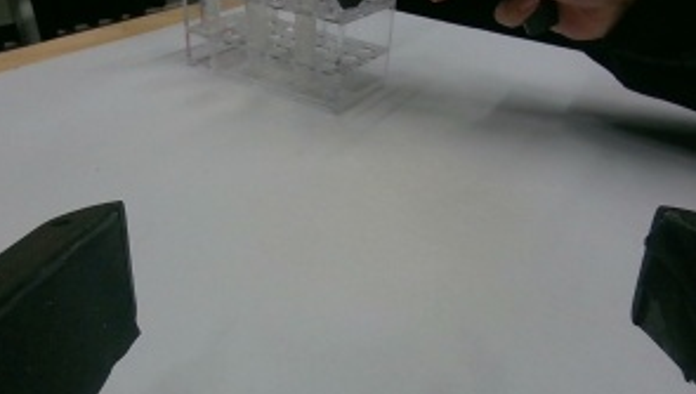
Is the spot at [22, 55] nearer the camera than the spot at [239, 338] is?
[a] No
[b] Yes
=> a
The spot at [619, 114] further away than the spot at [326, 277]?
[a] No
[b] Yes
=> b
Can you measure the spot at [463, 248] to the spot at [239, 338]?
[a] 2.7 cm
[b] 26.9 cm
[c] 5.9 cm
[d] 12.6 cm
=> d
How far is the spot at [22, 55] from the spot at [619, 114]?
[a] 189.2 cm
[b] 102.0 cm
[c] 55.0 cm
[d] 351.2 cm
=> c
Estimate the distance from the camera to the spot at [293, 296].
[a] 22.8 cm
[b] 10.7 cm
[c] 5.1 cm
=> a
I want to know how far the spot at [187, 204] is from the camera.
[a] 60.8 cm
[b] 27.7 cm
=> b
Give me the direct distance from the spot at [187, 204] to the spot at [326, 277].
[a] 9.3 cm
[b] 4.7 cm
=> a
